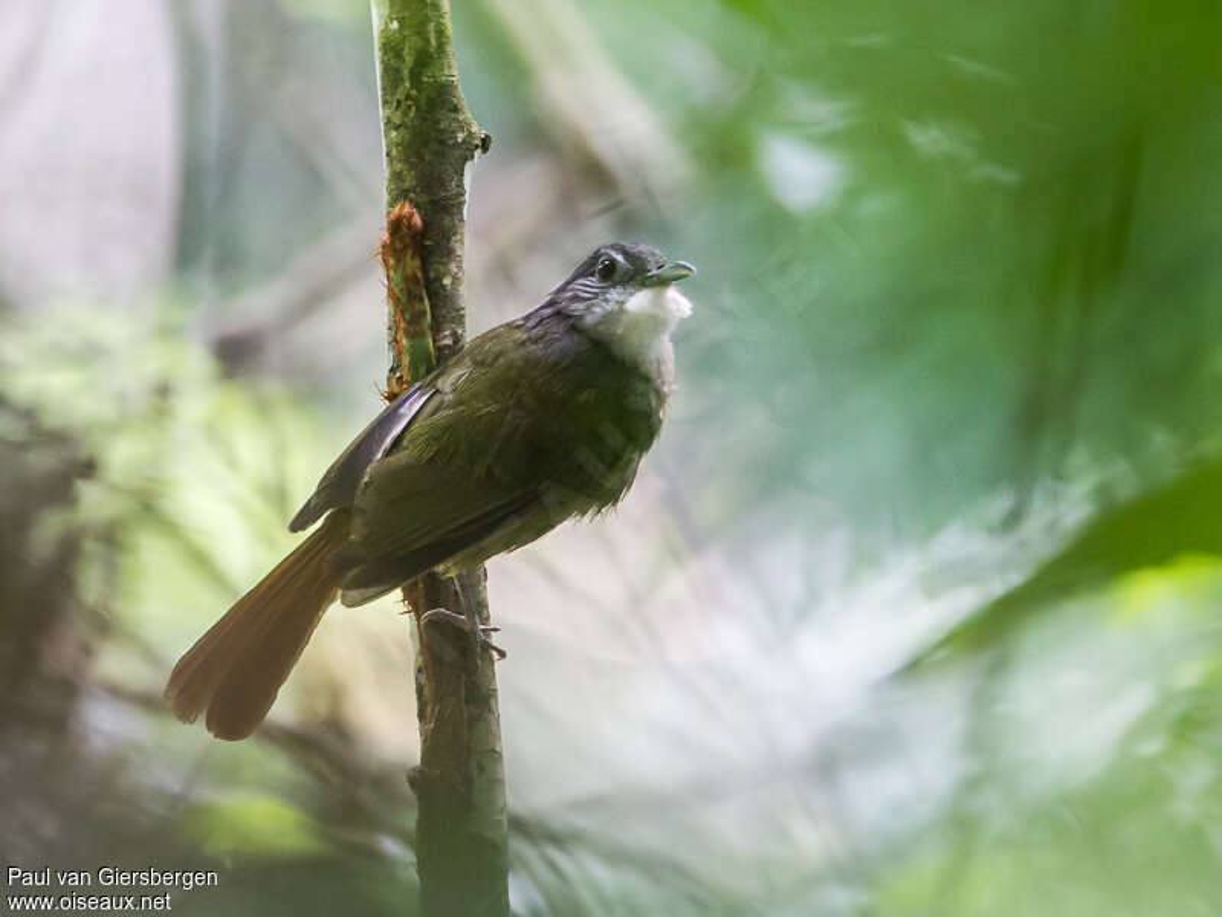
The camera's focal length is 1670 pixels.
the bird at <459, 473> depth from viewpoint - 45.8 cm
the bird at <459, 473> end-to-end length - 18.5 cm
